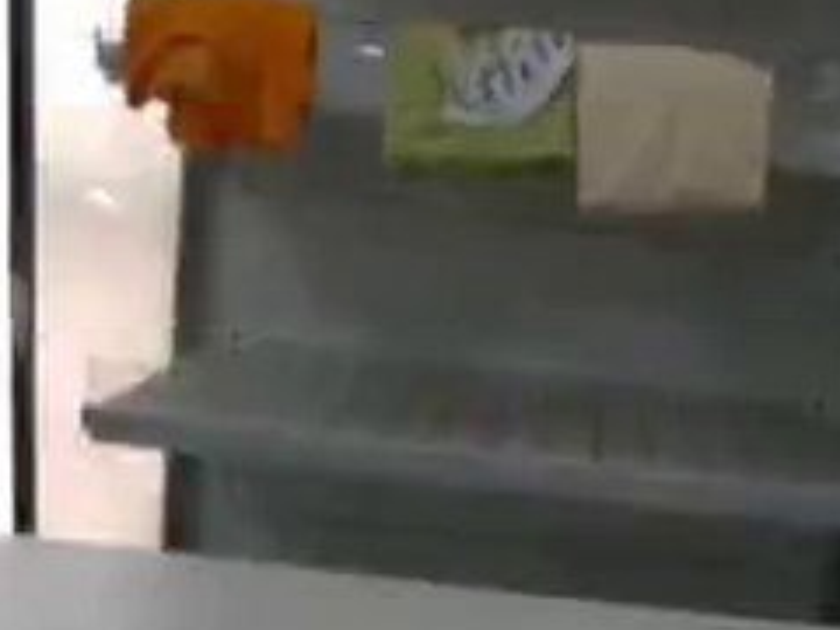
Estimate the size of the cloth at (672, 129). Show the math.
Physical size ≈ 18.6 cm
Endpoints: (579, 129), (768, 129)
Size in the image = 768 − 579 = 189 px
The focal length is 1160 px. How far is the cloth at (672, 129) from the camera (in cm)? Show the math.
Depth = focal length × physical size / size in the image = 1160 × 18.6 / 189 = 114.2 cm
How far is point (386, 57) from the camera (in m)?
1.14
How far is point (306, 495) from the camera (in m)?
1.59
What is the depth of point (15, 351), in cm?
110.4
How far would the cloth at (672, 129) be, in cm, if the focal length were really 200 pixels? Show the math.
Depth = focal length × physical size / size in the image = 200 × 18.6 / 189 = 19.7 cm
